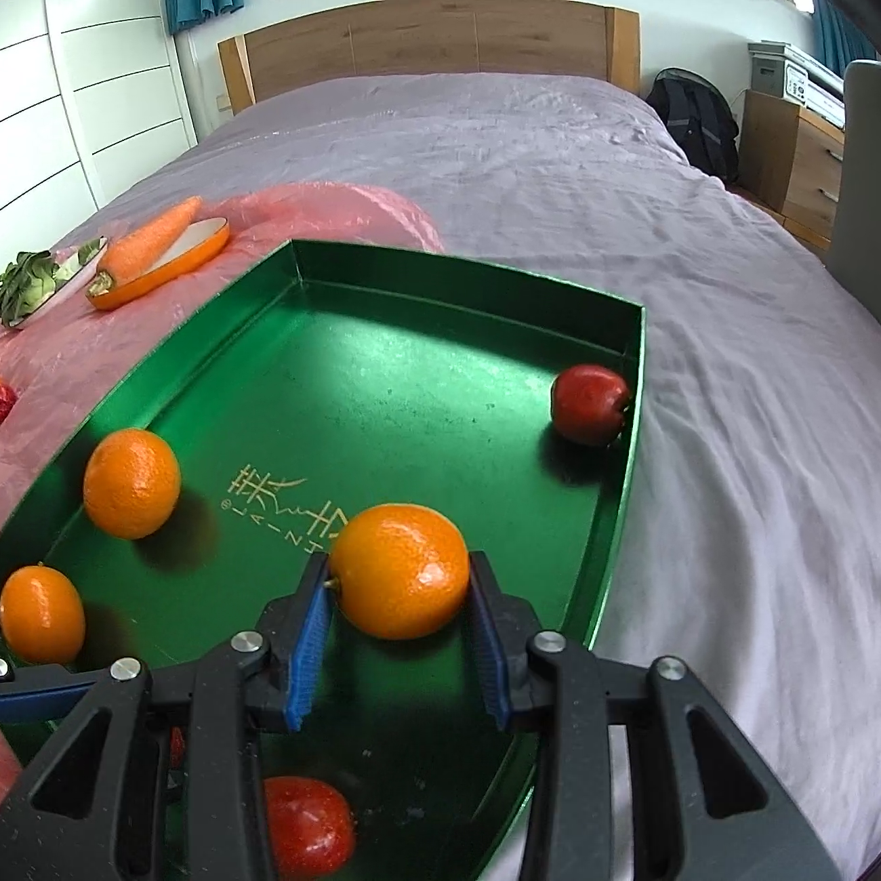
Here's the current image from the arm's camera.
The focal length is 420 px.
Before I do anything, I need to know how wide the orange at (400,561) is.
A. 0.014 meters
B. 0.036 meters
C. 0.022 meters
B
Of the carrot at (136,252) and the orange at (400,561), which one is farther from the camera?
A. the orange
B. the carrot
B
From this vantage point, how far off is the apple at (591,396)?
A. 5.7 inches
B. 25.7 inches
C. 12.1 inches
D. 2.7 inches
A
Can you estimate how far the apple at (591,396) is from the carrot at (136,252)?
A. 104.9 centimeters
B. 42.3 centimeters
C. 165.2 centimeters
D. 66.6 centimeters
B
